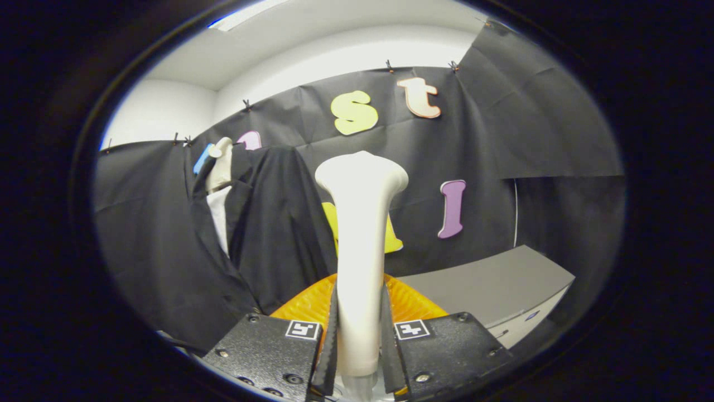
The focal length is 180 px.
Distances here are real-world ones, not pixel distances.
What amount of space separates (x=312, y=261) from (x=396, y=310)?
10.30 inches

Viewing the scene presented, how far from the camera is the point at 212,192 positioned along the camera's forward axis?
1.096ft

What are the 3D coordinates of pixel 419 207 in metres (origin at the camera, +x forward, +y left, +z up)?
(0.722, -0.237, -0.020)

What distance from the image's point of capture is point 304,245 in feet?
1.020

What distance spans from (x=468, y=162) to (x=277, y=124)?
0.936 m

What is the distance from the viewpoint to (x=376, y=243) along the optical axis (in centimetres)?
12.5

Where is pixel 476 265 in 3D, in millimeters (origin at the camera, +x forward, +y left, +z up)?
(407, -325, -202)

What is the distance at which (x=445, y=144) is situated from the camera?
67.2cm

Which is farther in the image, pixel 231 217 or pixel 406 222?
pixel 406 222

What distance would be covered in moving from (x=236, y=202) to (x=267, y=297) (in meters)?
0.237

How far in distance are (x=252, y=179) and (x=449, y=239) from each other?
0.784 meters

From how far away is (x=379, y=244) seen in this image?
0.412 ft

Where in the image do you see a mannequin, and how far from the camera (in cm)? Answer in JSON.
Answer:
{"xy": [220, 167], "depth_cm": 33.8}

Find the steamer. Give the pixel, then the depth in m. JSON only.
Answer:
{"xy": [360, 235], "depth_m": 0.126}

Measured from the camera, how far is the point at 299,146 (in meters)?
0.749

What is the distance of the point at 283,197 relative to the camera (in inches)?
12.32

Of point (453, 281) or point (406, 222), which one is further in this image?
point (406, 222)

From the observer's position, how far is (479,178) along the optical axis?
2.194 ft

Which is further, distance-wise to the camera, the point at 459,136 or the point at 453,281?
the point at 459,136
